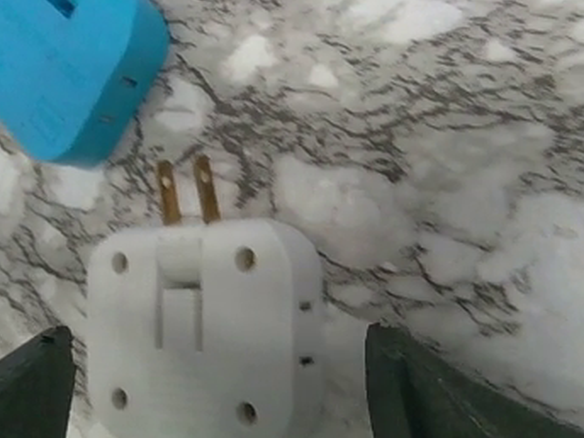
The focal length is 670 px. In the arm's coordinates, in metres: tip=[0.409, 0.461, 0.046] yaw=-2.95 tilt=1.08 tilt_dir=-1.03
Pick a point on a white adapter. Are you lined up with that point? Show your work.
White adapter: pixel (204, 330)
Spot straight below the gripper: (243, 345)
Gap right in the picture ≈ -0.011 m
Gap up in the picture ≈ 0.004 m
Picture right, in the arm's axes = (cos(yaw), sin(yaw)) = (cos(-2.95), sin(-2.95)) = (-0.982, -0.190)
Picture up, in the arm's axes = (-sin(yaw), cos(yaw)) = (0.190, -0.982)
Move = gap right × picture right + gap up × picture up = -0.011 × (-0.982, -0.190) + 0.004 × (0.190, -0.982) = (0.012, -0.002) m
Goal = tip + move = (0.409, 0.461) + (0.012, -0.002) = (0.421, 0.459) m
Length of the move = √(0.012² + (-0.002)²) = 0.012 m
Lined up (within 0.02 m)? 0.012 < 0.02, so yes
